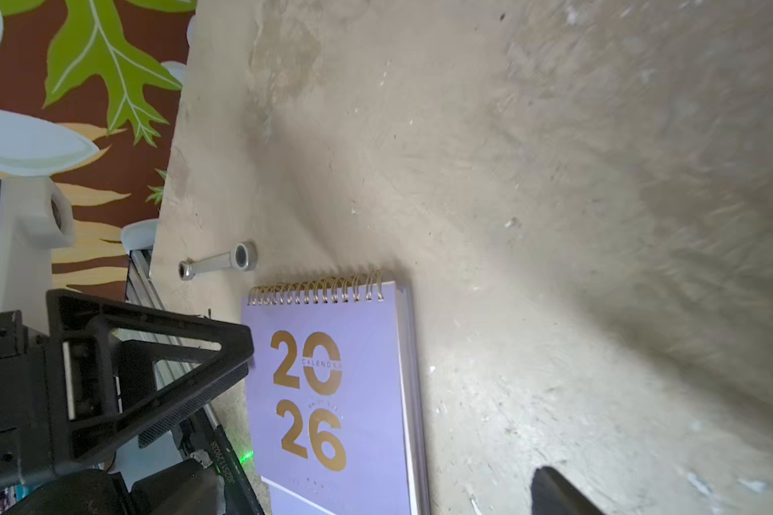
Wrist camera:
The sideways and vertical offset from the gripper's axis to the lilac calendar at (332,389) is 2.6 cm left and 5.4 cm down.
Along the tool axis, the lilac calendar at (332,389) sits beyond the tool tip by 9.8 cm.
